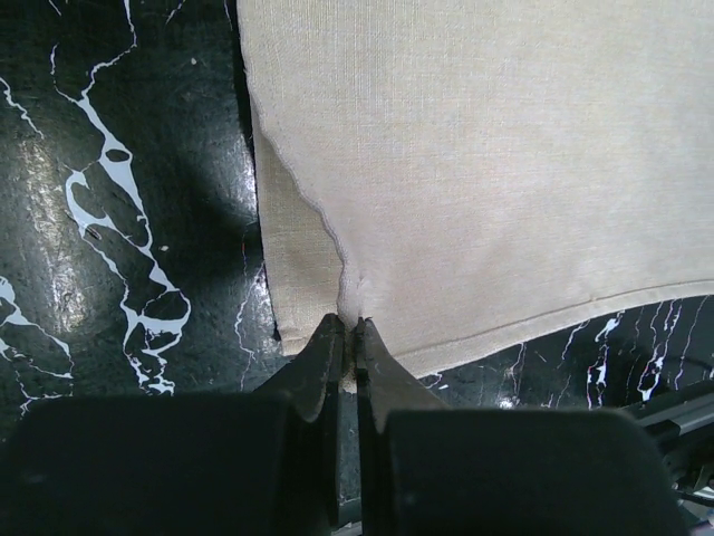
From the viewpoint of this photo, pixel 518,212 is 9.3 inches away.
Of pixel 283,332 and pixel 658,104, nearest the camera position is pixel 283,332.
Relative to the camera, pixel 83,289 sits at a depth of 6.5 inches.
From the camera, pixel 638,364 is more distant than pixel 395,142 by 5.1 inches.
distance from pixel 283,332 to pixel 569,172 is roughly 7.0 inches
